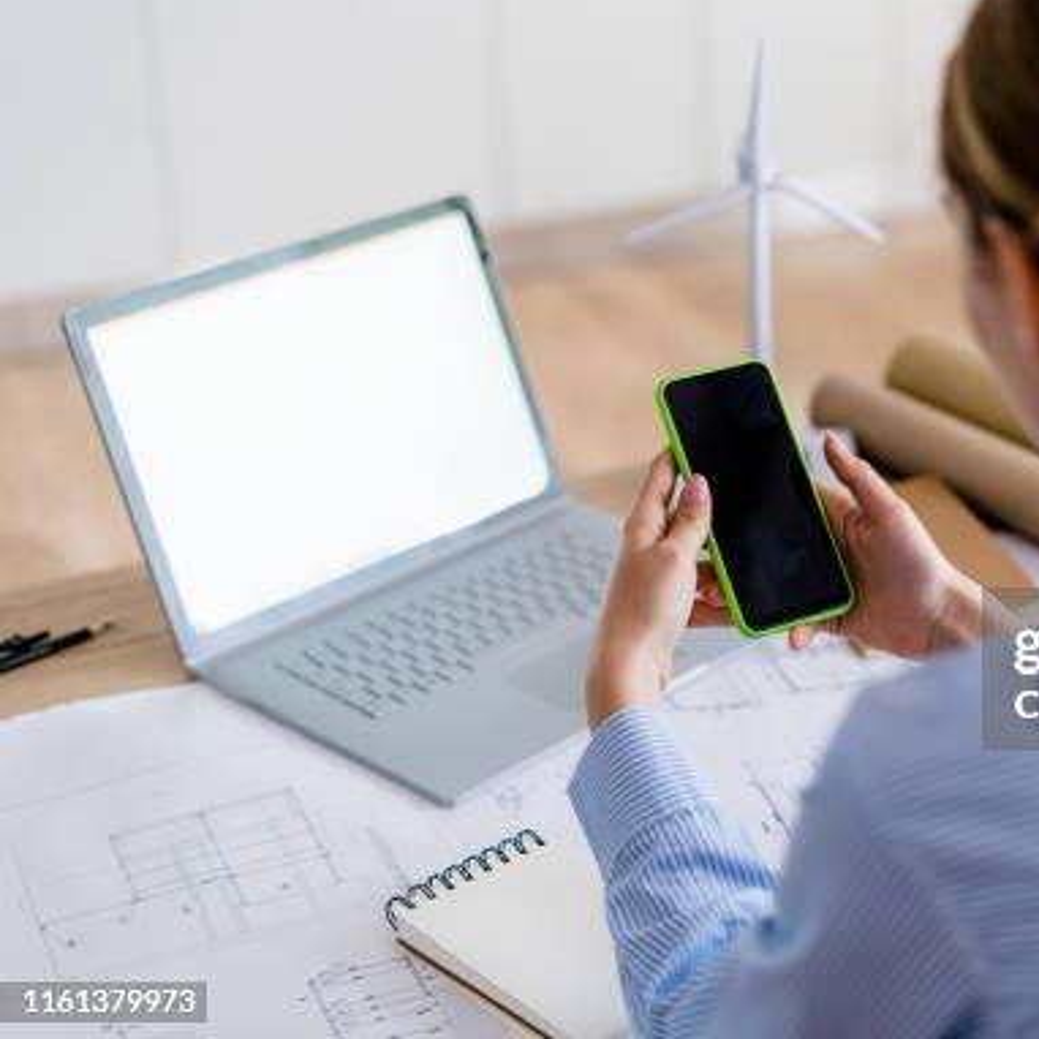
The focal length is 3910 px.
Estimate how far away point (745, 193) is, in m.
2.357
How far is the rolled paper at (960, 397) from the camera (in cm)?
251.6
